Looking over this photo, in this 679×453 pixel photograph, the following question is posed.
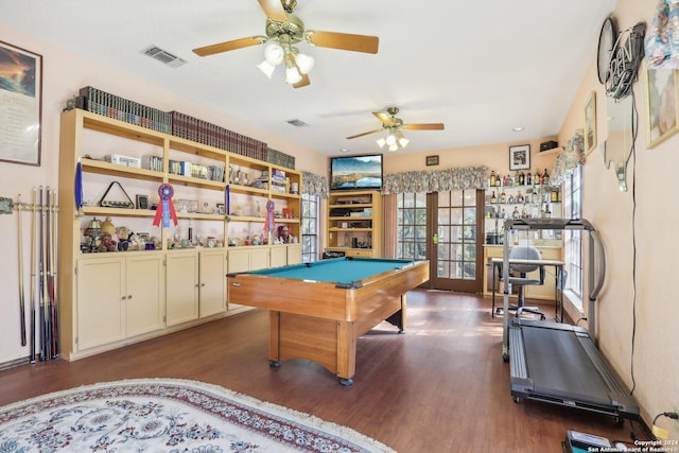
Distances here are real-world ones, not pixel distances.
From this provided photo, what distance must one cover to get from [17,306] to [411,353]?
360 cm

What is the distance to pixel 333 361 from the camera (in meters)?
2.63

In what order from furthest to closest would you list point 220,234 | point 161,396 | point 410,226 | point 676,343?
point 410,226
point 220,234
point 161,396
point 676,343

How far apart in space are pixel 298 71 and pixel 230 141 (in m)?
2.32

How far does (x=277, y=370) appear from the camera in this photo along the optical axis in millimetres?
2797

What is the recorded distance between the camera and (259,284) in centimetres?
259

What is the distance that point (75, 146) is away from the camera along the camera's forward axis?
2.98m

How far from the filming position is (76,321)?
2.97 m

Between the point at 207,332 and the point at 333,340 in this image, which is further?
the point at 207,332

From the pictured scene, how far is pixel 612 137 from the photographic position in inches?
99.3

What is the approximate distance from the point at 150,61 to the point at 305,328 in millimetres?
3092

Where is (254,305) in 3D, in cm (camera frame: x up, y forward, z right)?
(-64, 262, -69)

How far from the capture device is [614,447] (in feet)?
5.25

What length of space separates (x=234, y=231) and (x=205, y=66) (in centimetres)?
243

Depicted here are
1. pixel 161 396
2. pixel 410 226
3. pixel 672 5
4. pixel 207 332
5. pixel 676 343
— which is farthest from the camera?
pixel 410 226

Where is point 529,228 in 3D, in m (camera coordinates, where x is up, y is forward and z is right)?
(-0.02, 3.05, 1.80)

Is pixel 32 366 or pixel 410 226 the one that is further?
pixel 410 226

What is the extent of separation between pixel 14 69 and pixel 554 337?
5423 mm

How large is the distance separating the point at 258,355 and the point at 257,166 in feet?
10.5

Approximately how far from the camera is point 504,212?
6.19 meters

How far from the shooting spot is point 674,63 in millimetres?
1347

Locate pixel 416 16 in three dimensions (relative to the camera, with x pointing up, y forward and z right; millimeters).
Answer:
(1669, 2572, 611)

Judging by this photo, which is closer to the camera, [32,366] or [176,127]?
[32,366]
